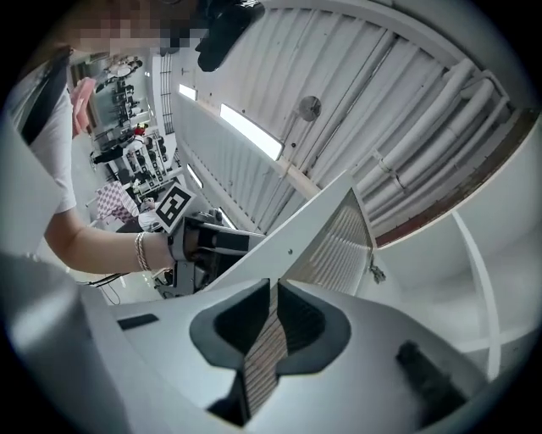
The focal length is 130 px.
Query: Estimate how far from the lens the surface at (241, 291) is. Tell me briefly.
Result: Roughly 0.08 m from the viewpoint.
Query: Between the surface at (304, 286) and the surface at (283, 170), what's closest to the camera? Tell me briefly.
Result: Looks like the surface at (304, 286).
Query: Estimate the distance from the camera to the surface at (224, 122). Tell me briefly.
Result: Approximately 1.74 m.
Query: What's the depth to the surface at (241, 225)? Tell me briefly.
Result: Maybe 3.44 m.
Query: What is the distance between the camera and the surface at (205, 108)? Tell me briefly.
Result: 1.92 m from the camera.
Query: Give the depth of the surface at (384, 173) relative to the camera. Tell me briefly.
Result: 0.68 m, roughly.
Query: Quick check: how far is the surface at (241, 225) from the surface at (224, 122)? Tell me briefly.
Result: Roughly 2.48 m.
